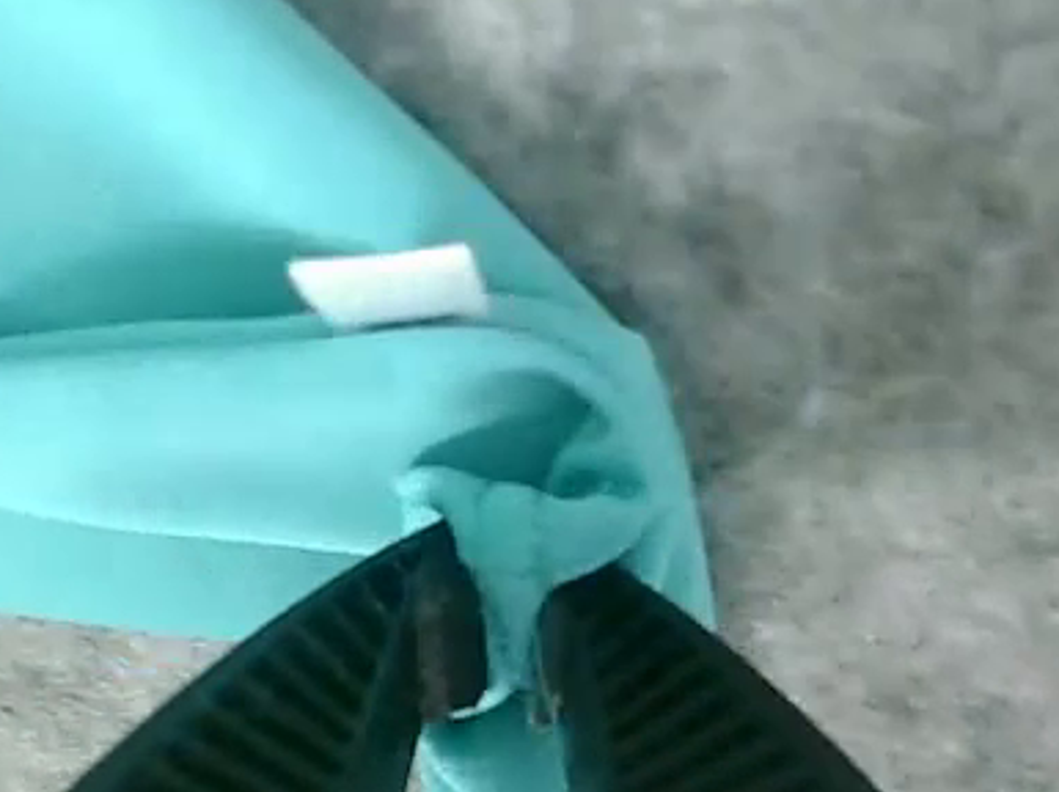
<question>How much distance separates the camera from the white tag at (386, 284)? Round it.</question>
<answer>The white tag at (386, 284) sits 12 centimeters from the camera.</answer>
